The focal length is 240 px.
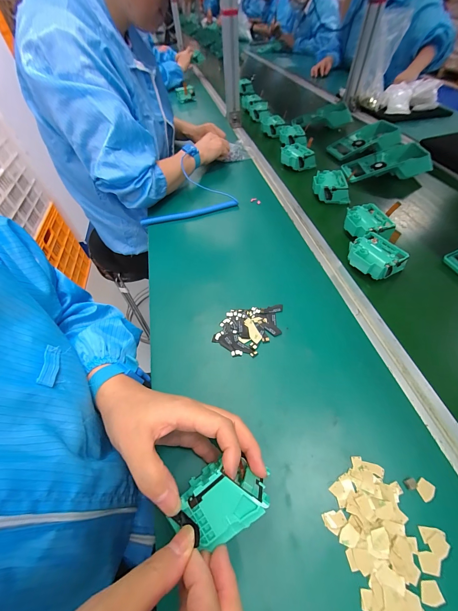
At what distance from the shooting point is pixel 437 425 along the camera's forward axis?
0.889 ft

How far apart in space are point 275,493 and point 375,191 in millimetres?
660

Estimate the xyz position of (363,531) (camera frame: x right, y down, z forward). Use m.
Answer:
(0.123, 0.206, 0.221)

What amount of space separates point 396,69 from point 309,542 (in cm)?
185.6

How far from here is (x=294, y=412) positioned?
288mm

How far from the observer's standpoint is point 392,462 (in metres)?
0.252

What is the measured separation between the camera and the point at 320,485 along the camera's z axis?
0.245 m

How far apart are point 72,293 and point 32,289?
104mm

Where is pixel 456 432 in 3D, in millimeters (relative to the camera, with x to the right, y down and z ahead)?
(249, 139, 266)

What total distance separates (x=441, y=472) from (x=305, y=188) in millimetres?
579

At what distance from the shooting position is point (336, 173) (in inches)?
22.09

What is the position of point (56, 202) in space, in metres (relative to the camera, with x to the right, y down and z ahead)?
(-0.883, -0.525, 1.239)

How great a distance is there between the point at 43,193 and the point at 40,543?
4.765 feet

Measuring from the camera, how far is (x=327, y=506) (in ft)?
0.771

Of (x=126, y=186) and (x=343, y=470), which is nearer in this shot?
(x=343, y=470)

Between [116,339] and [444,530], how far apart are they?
1.271 ft

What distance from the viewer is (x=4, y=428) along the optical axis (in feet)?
0.559

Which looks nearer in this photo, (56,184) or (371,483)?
(371,483)

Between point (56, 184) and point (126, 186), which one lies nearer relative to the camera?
point (126, 186)

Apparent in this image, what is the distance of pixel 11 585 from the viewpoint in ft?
0.492

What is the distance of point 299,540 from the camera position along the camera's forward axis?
22.3 cm

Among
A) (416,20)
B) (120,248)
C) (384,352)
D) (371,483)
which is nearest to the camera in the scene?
(371,483)

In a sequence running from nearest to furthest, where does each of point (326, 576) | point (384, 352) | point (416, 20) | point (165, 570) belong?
point (165, 570) < point (326, 576) < point (384, 352) < point (416, 20)
